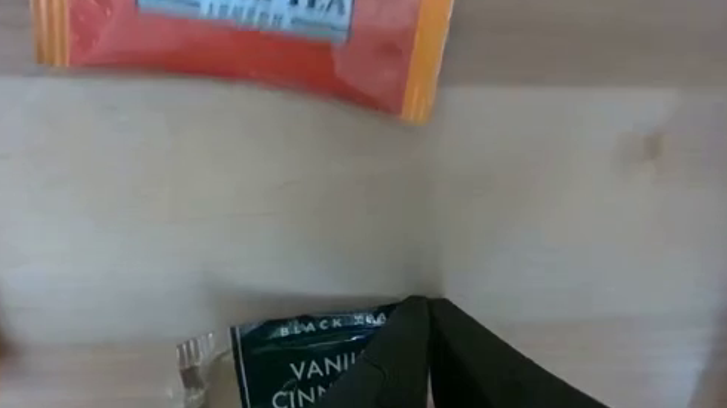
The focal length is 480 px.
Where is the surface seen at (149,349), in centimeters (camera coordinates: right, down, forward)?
(-4.3, 3.0, 9.8)

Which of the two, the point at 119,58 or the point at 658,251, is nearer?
the point at 119,58

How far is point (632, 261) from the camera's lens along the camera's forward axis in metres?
0.101

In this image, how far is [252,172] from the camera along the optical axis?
8.7 centimetres

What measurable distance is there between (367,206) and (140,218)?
4.1cm

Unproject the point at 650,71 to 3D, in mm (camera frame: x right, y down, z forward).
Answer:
(52, -24, 87)

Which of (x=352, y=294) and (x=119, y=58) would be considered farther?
(x=352, y=294)

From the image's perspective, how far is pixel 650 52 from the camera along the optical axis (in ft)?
0.280

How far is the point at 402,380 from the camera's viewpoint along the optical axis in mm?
66

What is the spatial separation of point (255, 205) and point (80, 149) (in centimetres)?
3.0

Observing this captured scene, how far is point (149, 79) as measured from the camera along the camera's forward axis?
80mm

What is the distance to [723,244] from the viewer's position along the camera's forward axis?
102 mm

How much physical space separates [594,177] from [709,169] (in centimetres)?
2.5

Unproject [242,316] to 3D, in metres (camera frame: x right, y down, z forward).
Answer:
(-0.024, 0.023, 0.097)

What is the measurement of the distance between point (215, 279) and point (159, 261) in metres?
0.011

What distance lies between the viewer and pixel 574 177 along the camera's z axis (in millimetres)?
93

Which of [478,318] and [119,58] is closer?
[119,58]

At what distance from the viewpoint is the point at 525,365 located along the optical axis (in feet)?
0.229

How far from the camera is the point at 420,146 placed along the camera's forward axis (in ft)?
0.289

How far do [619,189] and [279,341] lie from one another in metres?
0.075
